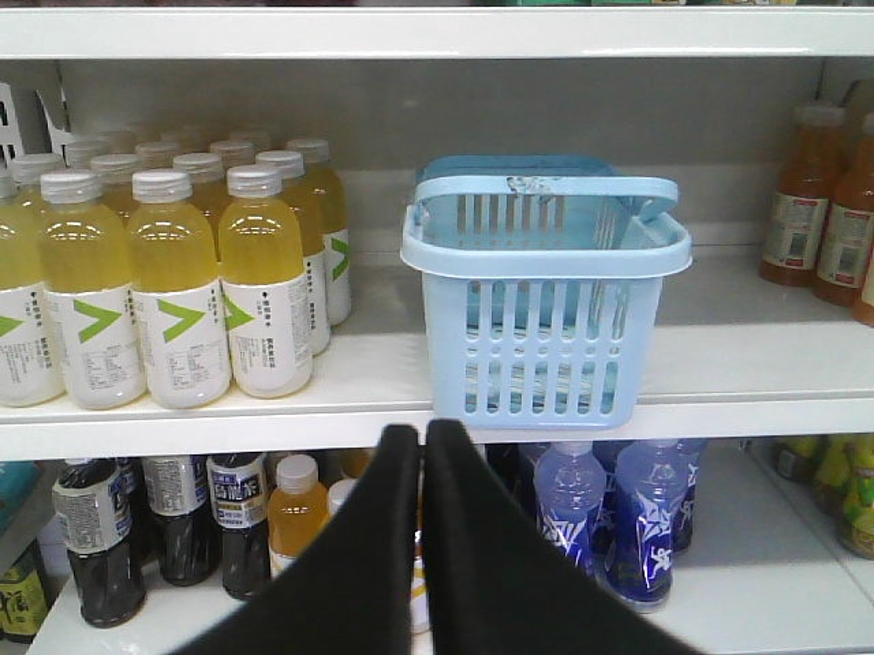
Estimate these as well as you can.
Q1. How big is the sideways gap from the hand to the basket near column 544, row 266, and which way?
A1. right: 84 mm

Q2. if the hand moves 610 mm straight ahead, does it still fall short of the basket near column 544, row 266
A2. no

